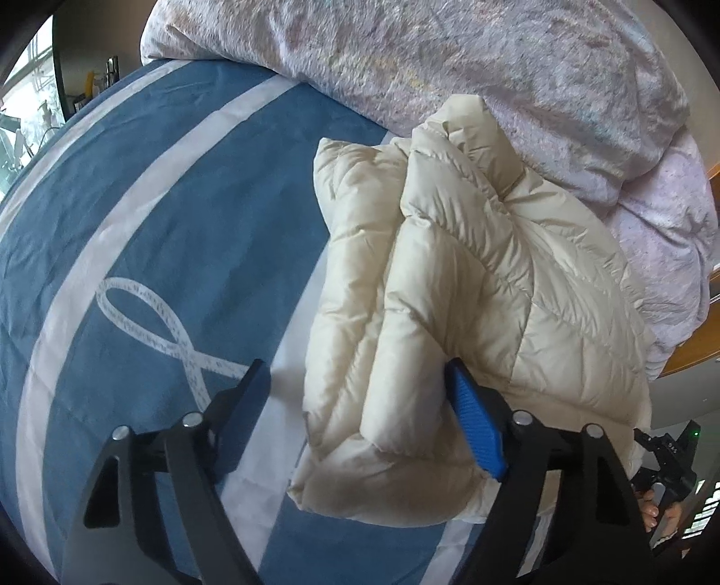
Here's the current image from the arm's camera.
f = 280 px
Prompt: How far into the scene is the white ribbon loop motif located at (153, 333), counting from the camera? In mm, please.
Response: About 106 mm from the camera.

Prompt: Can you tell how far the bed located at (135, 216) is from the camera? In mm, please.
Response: Somewhere near 118 mm.

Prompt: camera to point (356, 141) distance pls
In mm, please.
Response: Its depth is about 207 mm.

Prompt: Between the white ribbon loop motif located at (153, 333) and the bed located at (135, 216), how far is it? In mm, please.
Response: Somewhere around 72 mm.

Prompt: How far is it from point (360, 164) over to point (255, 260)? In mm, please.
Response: Best guess: 73 mm.

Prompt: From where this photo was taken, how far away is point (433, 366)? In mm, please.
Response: Around 98 mm.

